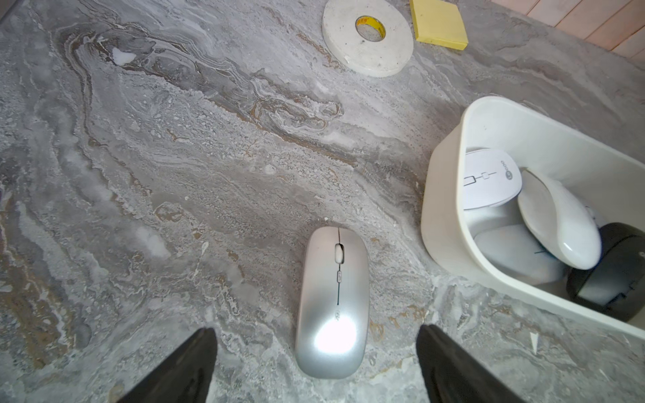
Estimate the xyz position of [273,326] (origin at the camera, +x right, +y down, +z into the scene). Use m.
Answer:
(-0.034, 0.090, 0.180)

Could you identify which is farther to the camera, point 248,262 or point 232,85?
point 232,85

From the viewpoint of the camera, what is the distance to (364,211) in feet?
0.738

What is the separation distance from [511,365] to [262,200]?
0.271m

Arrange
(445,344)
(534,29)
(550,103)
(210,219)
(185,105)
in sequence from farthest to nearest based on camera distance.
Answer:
1. (534,29)
2. (550,103)
3. (185,105)
4. (210,219)
5. (445,344)

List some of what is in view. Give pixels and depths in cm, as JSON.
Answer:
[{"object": "white storage box", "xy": [444, 209], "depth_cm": 18.8}, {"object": "silver mouse", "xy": [333, 300], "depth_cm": 16.9}, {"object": "grey marble table", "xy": [174, 174], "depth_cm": 19.9}, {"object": "white tape roll", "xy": [341, 42], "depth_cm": 27.0}]

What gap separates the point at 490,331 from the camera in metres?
0.214

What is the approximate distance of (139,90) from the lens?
214mm

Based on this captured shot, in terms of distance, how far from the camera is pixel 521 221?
26.0 cm

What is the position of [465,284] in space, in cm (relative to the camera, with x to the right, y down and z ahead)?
(14.8, 7.3, 22.4)

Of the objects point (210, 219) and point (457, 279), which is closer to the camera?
point (210, 219)

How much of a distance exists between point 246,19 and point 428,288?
33.9 centimetres

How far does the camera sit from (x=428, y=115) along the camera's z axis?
0.278m

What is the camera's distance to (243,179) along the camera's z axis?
210mm

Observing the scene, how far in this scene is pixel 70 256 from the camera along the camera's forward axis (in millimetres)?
168

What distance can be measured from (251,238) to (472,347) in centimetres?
22.2

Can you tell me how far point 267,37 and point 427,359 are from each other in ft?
1.027

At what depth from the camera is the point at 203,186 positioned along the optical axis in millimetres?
201
